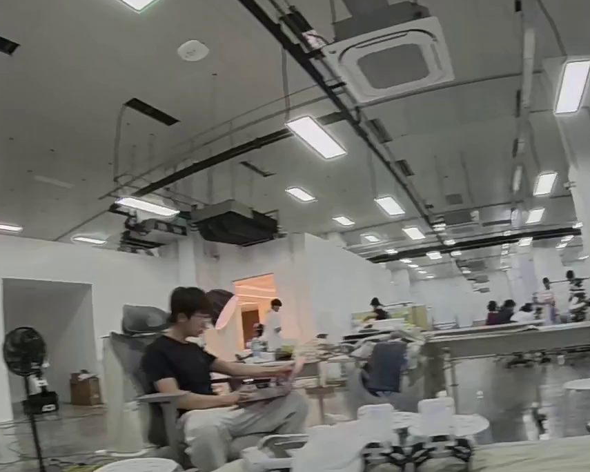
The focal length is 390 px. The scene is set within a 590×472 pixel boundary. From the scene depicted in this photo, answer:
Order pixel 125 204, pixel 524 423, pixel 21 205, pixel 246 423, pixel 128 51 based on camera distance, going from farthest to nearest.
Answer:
pixel 21 205, pixel 125 204, pixel 128 51, pixel 524 423, pixel 246 423

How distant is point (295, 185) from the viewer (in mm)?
8561

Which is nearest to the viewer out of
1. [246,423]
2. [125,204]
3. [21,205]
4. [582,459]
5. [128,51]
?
[582,459]

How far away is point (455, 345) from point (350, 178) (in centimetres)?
632.8

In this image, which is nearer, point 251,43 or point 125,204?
point 251,43

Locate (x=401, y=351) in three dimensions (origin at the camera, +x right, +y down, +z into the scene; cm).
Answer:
(64.3, 68.3, 220.9)

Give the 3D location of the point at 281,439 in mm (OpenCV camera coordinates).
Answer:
(-44, 542, 952)

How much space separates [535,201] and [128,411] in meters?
7.574

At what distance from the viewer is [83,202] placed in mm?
8282

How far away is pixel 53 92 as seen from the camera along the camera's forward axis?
545.1cm

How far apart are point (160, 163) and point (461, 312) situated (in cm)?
677.0

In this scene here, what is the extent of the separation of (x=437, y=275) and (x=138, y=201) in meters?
5.788

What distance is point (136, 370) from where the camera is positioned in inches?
66.38

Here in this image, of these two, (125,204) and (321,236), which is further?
(321,236)

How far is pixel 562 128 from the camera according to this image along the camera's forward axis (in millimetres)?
5346

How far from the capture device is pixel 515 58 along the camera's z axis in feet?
17.692

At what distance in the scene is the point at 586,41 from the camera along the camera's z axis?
4.742m

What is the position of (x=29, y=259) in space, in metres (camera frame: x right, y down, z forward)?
(-4.693, 0.139, 5.983)

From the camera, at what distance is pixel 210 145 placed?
7480mm

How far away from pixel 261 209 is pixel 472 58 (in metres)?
5.120

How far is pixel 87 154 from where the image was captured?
7.359 m

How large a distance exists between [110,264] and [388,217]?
5813 millimetres

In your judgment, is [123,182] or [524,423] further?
[123,182]
